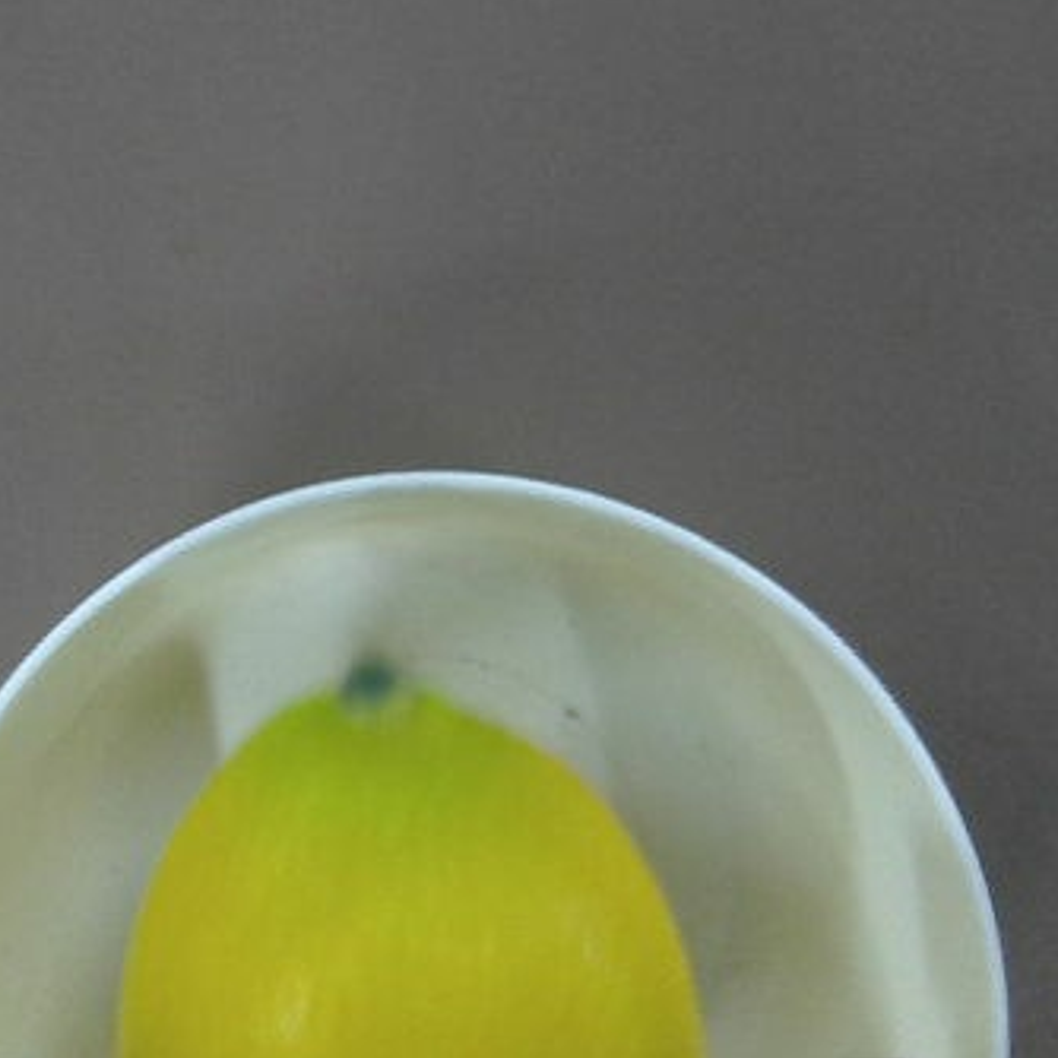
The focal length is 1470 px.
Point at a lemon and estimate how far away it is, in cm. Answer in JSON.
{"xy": [410, 894], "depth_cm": 15.7}
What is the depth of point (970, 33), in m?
0.201
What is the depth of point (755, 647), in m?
0.180
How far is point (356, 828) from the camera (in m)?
0.162
